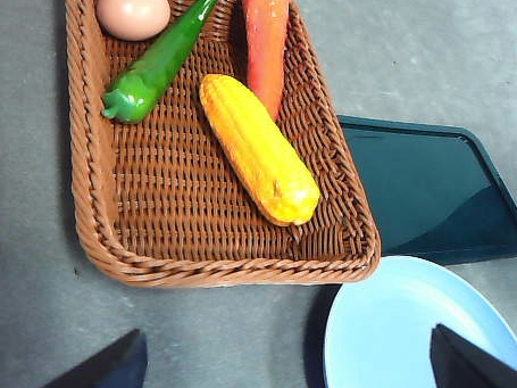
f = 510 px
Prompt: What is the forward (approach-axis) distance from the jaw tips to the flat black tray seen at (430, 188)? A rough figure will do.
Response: It's 40 centimetres.

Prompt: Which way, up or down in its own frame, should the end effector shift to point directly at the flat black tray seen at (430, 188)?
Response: Move the gripper down.

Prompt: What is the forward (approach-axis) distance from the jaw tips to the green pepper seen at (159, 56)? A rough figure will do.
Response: It's 30 centimetres.

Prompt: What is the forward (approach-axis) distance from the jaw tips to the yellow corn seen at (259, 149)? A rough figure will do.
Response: It's 26 centimetres.

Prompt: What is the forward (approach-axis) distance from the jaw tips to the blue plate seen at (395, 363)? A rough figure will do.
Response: It's 22 centimetres.

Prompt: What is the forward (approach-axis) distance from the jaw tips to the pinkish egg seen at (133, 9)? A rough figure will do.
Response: It's 32 centimetres.

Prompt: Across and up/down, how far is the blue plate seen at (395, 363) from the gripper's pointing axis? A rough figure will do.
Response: Move the gripper 8 centimetres right and 17 centimetres down.

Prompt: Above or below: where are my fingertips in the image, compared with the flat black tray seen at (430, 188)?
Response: The fingertips appear below the flat black tray seen at (430, 188) in the image.

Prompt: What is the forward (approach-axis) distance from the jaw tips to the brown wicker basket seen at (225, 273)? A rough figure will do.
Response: It's 15 centimetres.

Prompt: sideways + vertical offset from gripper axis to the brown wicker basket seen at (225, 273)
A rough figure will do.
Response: Go 4 centimetres left and 6 centimetres down.

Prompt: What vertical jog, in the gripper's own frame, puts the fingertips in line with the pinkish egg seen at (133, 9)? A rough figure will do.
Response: Move 8 centimetres up.

